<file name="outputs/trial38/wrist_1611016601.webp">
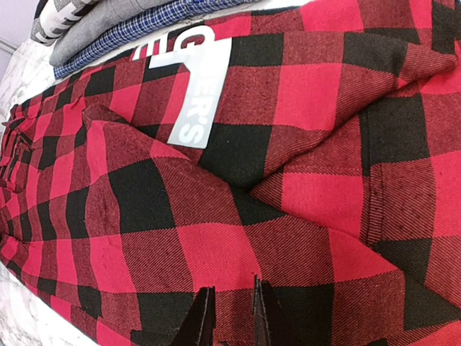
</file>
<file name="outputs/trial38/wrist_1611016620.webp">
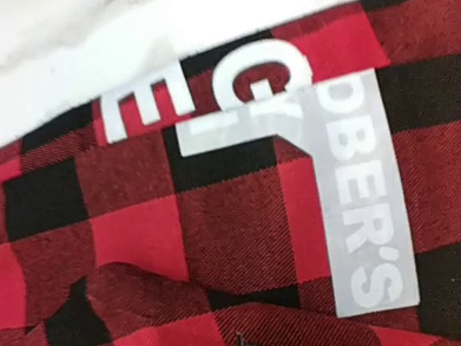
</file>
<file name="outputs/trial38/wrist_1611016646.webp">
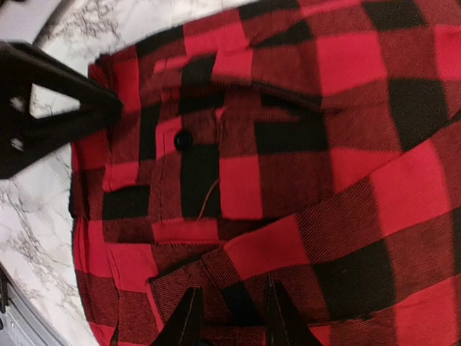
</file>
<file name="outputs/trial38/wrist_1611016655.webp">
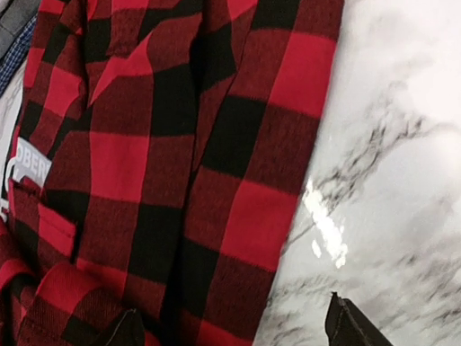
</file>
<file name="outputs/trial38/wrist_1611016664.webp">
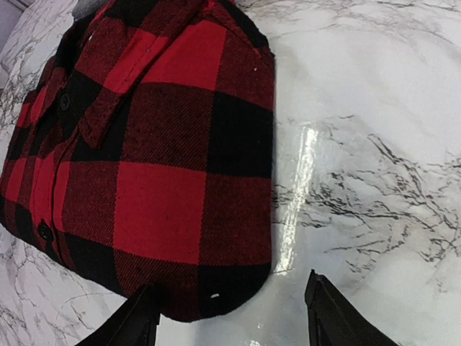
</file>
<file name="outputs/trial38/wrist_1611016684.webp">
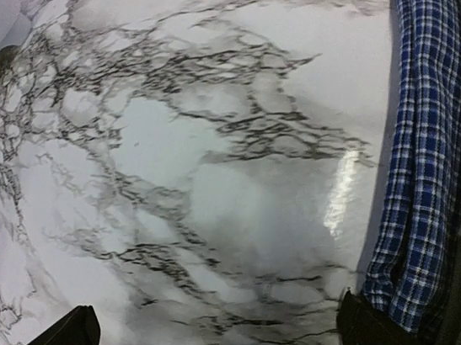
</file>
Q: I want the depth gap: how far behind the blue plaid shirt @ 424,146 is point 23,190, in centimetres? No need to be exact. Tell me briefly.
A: Something like 7cm.
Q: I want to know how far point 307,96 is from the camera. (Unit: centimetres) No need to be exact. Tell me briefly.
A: 12cm, roughly.
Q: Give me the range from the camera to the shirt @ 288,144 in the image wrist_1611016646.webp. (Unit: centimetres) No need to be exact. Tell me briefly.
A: Looks like 12cm.
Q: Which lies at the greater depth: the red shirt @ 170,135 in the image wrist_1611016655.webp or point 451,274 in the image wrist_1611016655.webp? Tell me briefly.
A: Probably the red shirt @ 170,135 in the image wrist_1611016655.webp.
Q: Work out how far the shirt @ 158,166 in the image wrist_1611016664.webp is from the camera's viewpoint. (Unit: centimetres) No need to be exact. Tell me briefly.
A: Roughly 10cm from the viewpoint.
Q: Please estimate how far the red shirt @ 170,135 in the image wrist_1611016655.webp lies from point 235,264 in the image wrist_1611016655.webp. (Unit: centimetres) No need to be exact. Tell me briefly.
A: 8cm or so.
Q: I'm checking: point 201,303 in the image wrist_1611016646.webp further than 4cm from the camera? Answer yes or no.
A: Yes
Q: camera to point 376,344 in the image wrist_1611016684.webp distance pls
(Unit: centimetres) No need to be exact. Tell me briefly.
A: Estimated at 7cm.
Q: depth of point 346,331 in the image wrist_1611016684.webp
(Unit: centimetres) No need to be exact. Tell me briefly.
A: The camera is 10cm from point 346,331 in the image wrist_1611016684.webp.
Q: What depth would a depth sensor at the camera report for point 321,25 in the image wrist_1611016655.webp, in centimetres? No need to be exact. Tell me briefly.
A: Estimated at 13cm.
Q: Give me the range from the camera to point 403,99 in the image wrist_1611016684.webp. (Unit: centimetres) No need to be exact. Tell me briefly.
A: 10cm, roughly.
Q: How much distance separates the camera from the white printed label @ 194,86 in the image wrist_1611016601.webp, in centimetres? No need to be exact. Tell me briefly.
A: Approximately 15cm.
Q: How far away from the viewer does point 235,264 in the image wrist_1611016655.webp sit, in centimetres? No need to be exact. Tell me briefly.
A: The depth is 14cm.
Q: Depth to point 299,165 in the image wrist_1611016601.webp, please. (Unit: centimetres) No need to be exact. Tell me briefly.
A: 12cm from the camera.
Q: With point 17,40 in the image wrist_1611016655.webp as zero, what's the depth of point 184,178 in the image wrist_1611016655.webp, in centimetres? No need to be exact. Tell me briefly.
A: Around -10cm, I think.
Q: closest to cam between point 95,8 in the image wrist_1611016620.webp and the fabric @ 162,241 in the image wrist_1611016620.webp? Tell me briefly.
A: Pretty sure it's the fabric @ 162,241 in the image wrist_1611016620.webp.
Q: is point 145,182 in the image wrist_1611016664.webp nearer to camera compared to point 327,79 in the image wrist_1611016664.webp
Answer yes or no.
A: Yes
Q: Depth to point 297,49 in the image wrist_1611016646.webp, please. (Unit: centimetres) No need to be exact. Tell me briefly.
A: It's roughly 12cm from the lens.
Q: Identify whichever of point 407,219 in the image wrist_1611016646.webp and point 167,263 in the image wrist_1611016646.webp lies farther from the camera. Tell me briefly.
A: Farther: point 167,263 in the image wrist_1611016646.webp
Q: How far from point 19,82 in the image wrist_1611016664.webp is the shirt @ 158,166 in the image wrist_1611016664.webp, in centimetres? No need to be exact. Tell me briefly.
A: The distance is about 39cm.
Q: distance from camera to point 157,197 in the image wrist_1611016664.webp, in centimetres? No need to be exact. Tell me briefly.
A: The depth is 10cm.
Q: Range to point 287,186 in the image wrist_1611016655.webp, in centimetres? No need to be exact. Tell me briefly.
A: 14cm.
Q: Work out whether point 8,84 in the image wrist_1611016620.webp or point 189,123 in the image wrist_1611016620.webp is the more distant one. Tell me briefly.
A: Point 8,84 in the image wrist_1611016620.webp is farther.
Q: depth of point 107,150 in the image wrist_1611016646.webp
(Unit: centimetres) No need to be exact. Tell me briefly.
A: Approximately 16cm.
